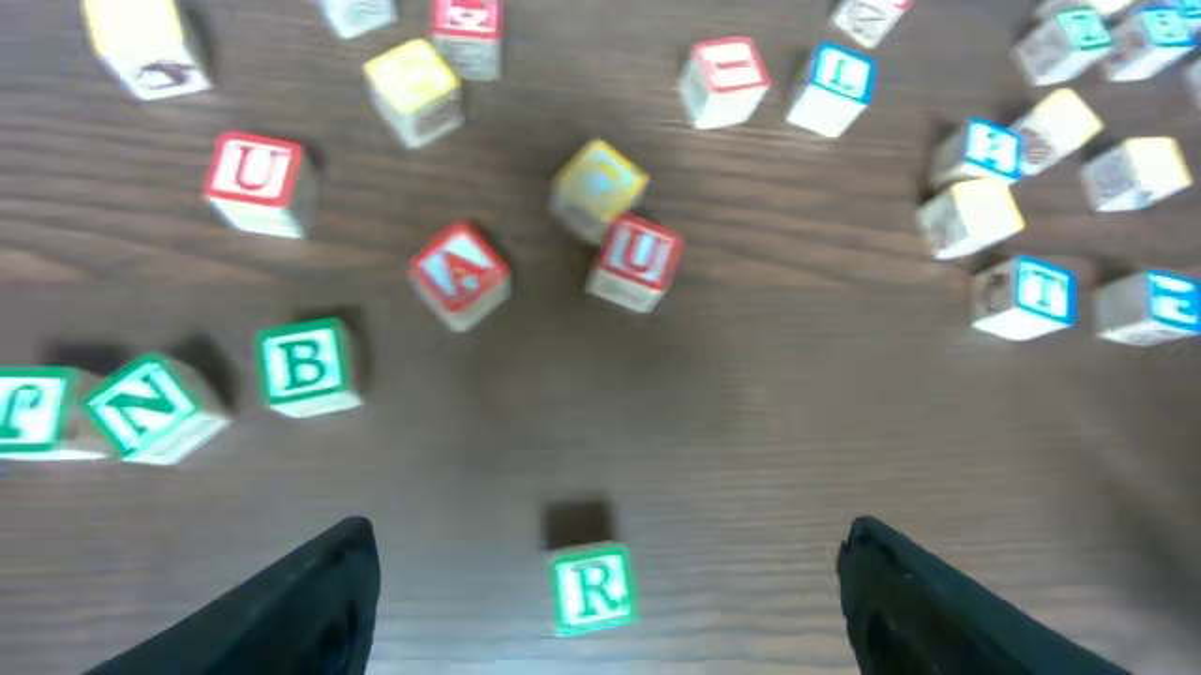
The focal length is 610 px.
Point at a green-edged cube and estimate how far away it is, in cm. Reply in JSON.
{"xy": [593, 587], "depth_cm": 22.6}
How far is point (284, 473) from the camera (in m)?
0.245
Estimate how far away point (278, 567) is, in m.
0.075
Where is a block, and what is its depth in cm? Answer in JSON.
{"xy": [723, 85], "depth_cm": 29.7}
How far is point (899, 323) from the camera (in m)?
0.316
